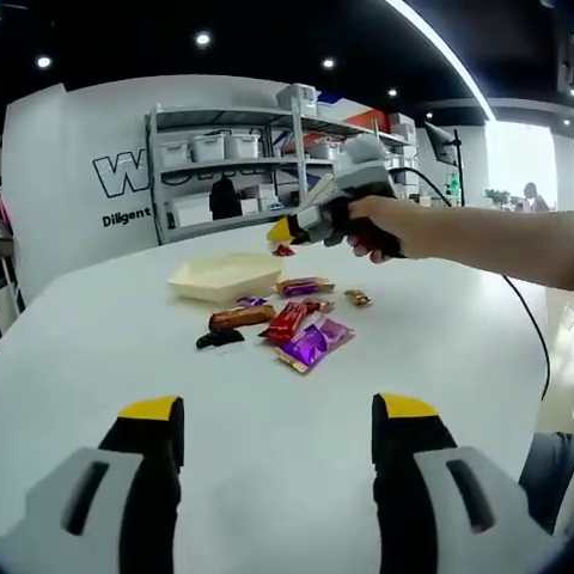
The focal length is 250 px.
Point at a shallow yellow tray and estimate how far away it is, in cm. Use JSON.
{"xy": [234, 272], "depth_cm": 50.3}
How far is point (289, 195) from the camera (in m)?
2.96
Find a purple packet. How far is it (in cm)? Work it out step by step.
Pixel: (324, 335)
Edge pixels: (304, 329), (324, 356)
Size in pixels = sqrt((324 - 304)^2 + (356 - 329)^2) = 34 px
Real size: about 3.5 cm
Distance from the camera = focal length * real size / size in pixels = 250 * 3.5 / 34 = 25.7 cm
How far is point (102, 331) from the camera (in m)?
0.32
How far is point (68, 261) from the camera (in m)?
1.90
